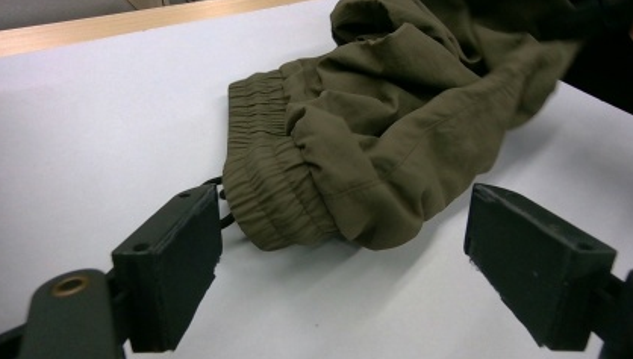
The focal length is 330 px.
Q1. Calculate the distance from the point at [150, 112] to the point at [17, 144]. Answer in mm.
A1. 92 mm.

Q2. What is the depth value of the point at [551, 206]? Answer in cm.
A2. 27.4 cm.

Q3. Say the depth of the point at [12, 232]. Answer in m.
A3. 0.195 m.

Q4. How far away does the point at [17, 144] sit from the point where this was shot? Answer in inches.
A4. 9.4 in.

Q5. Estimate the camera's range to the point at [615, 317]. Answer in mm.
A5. 62 mm.

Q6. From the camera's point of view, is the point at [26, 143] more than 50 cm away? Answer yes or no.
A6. No.

